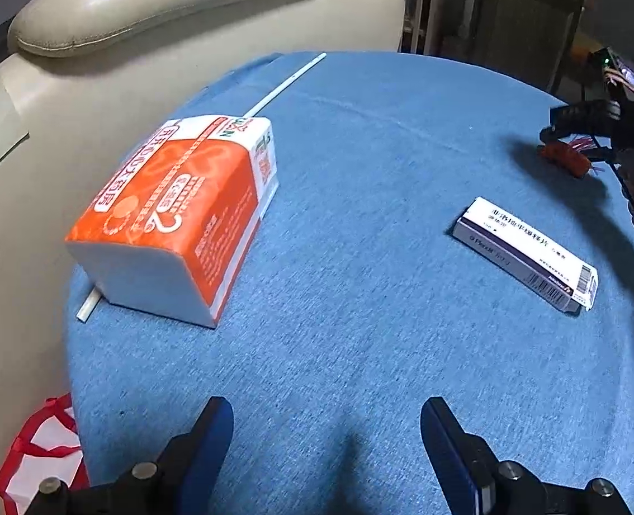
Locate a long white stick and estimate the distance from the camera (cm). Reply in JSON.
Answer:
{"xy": [286, 85], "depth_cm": 41.1}

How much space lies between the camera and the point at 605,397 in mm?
147

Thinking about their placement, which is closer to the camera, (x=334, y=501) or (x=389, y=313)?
(x=334, y=501)

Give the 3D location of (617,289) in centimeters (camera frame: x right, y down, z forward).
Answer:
(24.8, 1.3, 20.3)

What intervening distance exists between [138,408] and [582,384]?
0.861 feet

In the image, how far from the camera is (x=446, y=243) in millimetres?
227

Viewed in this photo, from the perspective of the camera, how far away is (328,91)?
15.75 inches

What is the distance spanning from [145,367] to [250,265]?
0.295ft

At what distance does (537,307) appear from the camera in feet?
0.631

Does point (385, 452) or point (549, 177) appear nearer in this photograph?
point (385, 452)

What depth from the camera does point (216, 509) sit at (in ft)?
0.398

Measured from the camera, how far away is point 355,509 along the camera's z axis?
0.400 ft

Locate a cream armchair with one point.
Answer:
(157,4)

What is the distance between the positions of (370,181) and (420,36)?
6.230 feet

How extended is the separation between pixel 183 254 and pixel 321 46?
0.560 meters

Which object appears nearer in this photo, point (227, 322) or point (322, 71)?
point (227, 322)

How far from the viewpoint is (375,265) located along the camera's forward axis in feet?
0.699

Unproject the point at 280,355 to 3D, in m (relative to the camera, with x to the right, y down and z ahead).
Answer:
(-0.019, 0.051, 0.174)

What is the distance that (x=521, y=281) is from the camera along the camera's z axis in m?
0.205
